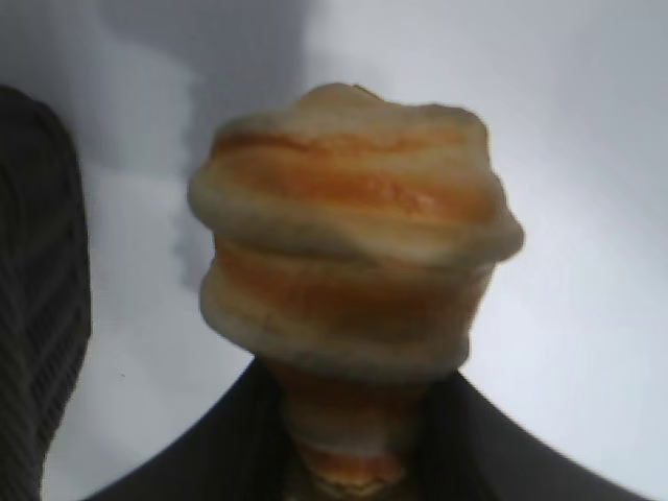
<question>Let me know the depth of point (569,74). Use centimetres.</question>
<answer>28.3</answer>
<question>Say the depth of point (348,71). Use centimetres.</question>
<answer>28.3</answer>
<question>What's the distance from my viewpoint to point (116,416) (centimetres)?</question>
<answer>31.1</answer>
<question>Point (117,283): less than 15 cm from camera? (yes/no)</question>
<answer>No</answer>
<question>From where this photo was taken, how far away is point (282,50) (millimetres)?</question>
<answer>283</answer>
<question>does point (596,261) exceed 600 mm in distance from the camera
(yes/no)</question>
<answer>No</answer>
